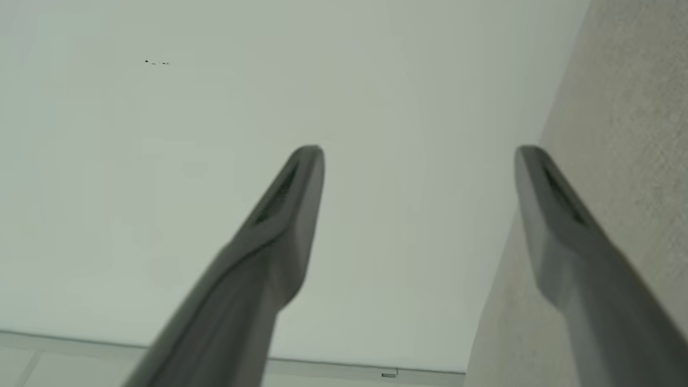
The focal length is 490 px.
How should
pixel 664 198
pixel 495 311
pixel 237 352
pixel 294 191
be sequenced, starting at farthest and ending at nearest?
pixel 495 311 > pixel 664 198 > pixel 294 191 > pixel 237 352

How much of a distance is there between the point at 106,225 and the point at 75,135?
21.3cm

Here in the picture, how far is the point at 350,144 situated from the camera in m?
0.755

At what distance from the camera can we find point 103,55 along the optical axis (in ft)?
2.351

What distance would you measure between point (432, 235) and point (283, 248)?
80.4cm

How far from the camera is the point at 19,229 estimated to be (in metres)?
1.016

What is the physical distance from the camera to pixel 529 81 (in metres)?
0.630

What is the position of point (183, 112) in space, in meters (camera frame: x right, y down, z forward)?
(-0.245, -0.126, 0.764)

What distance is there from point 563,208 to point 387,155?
67.7 centimetres

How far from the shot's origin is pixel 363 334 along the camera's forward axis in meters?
1.112

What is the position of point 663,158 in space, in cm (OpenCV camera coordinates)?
(16.7, -1.7, 23.0)

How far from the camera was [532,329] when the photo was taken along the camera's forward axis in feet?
1.384

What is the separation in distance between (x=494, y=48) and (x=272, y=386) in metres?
0.919

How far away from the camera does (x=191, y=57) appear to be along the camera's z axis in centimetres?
69.6

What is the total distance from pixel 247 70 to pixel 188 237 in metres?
0.403

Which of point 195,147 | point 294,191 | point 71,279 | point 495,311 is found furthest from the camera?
point 71,279

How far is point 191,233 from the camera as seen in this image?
956 mm

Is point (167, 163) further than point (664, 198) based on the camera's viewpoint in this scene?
Yes

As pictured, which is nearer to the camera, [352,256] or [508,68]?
[508,68]

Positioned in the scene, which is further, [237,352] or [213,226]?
[213,226]

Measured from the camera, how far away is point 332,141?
753mm

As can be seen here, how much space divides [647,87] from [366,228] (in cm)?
65.4

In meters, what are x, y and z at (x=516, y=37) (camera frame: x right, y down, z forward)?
(0.225, -0.205, 0.591)
